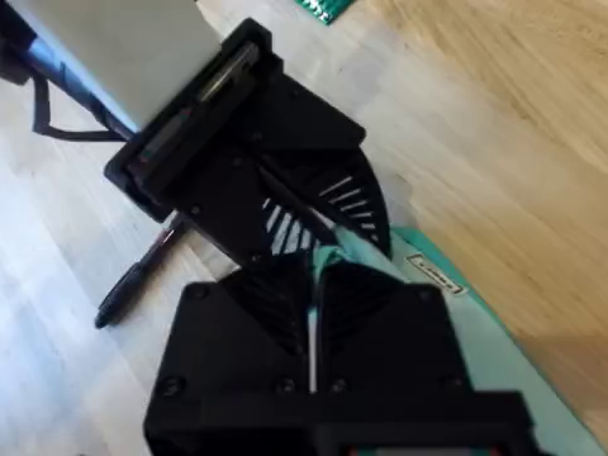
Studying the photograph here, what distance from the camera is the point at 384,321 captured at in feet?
0.434

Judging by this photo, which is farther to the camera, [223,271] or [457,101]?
[223,271]

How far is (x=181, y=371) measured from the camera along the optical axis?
0.387 ft

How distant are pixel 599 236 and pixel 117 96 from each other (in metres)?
0.267

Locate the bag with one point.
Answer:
(492,369)

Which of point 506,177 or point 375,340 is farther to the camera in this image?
point 506,177

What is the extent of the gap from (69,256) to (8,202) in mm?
101

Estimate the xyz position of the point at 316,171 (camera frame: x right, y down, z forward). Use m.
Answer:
(0.006, -0.027, 0.222)

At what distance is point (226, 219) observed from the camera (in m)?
0.207

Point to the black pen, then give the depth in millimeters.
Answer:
(137, 283), 357 millimeters

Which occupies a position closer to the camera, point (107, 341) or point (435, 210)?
point (435, 210)

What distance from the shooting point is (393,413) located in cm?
9.8

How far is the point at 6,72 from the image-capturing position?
23.6 centimetres

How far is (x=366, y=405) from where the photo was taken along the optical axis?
0.099m

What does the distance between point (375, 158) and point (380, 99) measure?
0.047 meters

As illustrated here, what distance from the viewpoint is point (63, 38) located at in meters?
0.166

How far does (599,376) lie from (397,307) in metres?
0.184

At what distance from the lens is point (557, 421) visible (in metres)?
0.232

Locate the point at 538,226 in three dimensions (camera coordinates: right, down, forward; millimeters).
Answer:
(143, -1, 280)
